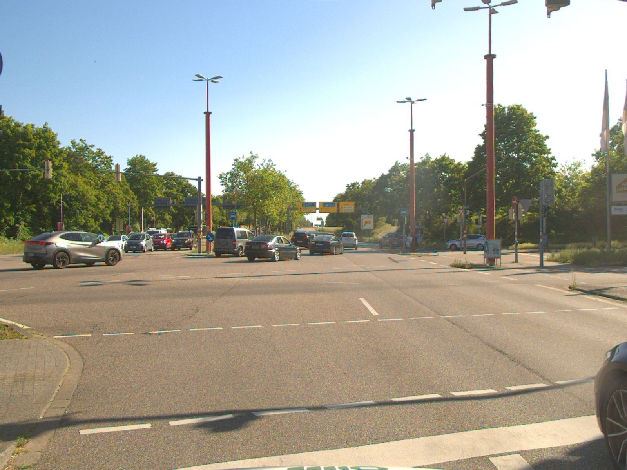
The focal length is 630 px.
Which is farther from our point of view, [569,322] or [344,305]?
[344,305]

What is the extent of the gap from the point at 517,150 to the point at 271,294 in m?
53.3

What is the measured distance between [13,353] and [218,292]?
8143 mm

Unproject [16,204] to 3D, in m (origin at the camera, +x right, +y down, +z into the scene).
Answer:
(-31.46, -3.08, 66.57)

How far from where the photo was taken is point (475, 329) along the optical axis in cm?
1092

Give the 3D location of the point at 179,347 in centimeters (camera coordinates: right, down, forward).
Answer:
(-187, 149, 879)

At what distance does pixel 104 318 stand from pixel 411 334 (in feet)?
18.2

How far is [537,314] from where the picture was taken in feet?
41.6

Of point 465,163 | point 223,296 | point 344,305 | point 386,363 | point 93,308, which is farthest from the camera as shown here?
point 465,163

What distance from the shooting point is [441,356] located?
8188 millimetres

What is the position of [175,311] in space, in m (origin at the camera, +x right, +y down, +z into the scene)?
(-2.77, 1.46, 12.64)

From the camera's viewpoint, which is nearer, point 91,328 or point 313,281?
point 91,328

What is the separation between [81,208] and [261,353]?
72.1m

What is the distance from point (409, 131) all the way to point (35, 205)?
47.9m

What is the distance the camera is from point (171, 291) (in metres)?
16.7

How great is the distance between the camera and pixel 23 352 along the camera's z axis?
8429mm

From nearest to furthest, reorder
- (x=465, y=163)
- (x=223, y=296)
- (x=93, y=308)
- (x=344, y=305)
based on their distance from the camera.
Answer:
(x=93, y=308) → (x=344, y=305) → (x=223, y=296) → (x=465, y=163)

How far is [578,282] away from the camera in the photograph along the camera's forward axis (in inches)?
800

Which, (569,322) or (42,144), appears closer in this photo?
(569,322)

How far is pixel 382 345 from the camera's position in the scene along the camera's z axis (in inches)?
353

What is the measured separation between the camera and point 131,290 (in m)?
16.9

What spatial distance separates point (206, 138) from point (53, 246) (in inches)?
862

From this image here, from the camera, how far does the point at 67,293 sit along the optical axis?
15853 mm
